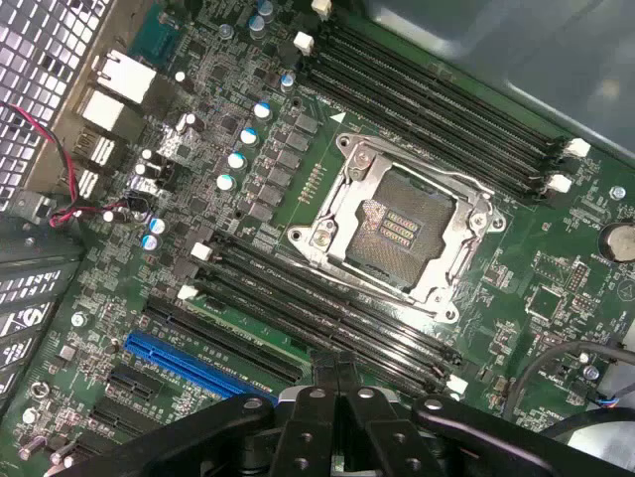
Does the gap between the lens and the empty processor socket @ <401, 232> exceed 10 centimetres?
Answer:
yes
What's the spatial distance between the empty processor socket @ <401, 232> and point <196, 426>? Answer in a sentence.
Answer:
The distance is about 15.8 centimetres.
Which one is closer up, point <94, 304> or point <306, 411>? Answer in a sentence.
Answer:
The closer one is point <306, 411>.
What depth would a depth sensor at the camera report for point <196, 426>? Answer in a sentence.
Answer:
I'd estimate 8.9 centimetres.
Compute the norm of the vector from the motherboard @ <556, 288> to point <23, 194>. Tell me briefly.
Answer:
Around 29.0 centimetres.
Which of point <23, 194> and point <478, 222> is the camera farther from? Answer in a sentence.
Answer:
Point <478, 222> is farther.
